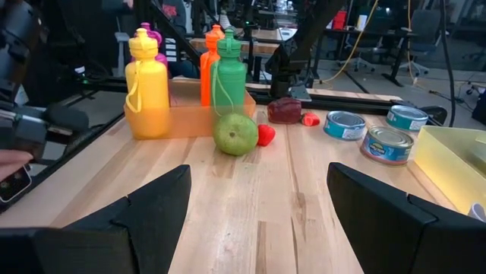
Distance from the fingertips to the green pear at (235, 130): 30.7 cm.
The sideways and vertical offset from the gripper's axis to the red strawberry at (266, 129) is 3.5 cm to the right and 10.5 cm down.
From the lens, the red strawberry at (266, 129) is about 48.2 cm away.
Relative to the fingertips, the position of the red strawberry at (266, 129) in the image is higher.
